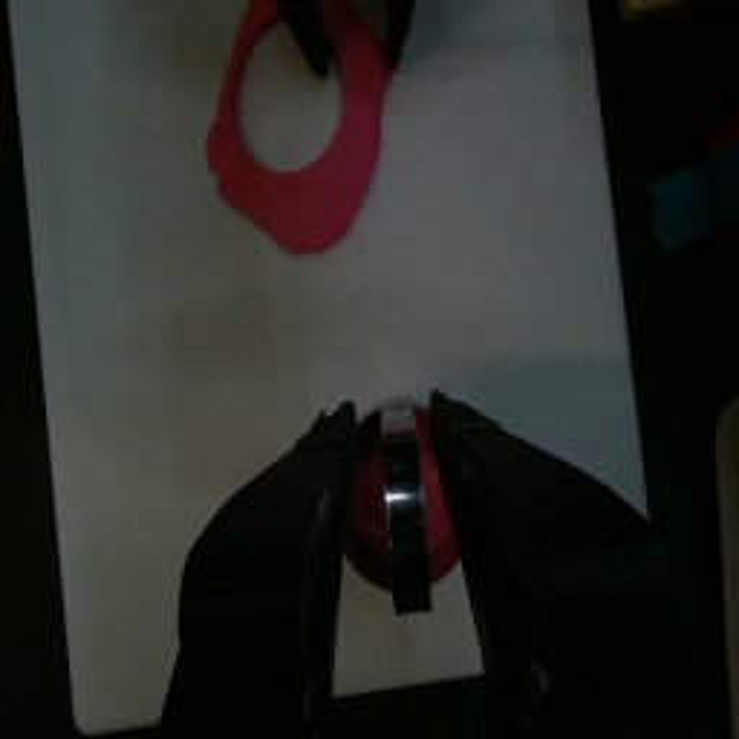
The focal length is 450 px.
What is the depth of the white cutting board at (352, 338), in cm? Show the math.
Real size ≈ 23.6 cm
Opposite edges: (46, 367), (620, 314)
Apparent size = √((620 - 46)² + (367 - 314)²) = 576 px
Depth = focal length × real size / apparent size = 450 × 23.6 / 576 = 18.4 cm
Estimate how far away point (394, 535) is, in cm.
10.9
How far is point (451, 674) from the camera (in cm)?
18.2
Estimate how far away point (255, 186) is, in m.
0.183
